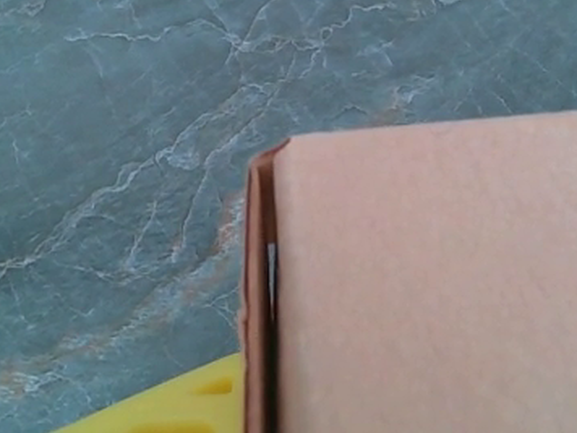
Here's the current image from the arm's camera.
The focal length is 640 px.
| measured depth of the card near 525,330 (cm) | 5.0 |
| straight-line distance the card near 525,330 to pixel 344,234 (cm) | 1.6 |
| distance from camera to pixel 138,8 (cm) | 21.4 |
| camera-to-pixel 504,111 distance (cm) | 23.3 |
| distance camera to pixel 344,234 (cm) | 5.5 |
